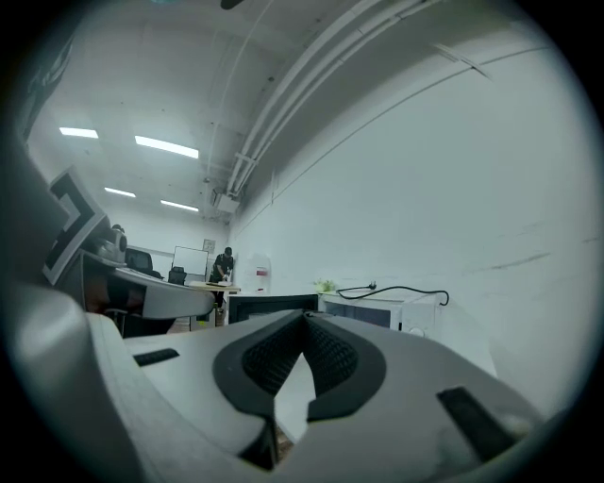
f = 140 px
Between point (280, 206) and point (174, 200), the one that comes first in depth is point (280, 206).
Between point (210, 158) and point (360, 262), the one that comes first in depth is point (360, 262).
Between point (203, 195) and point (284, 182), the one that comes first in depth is point (284, 182).
